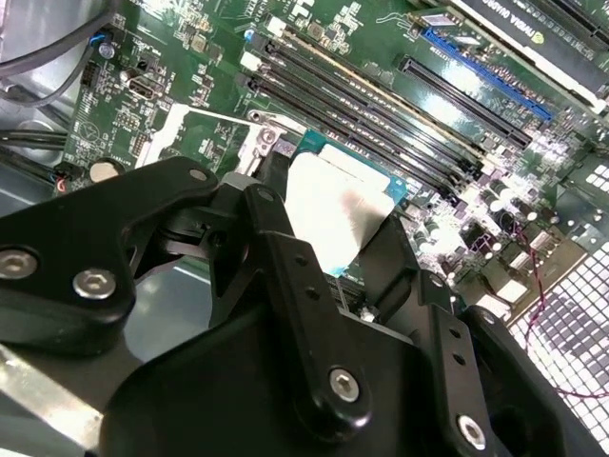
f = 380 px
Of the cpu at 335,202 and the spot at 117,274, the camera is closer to the spot at 117,274.
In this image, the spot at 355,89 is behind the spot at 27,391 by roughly 154 millimetres.
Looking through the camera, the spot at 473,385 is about 81 millimetres away.
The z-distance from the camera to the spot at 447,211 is 253 millimetres.
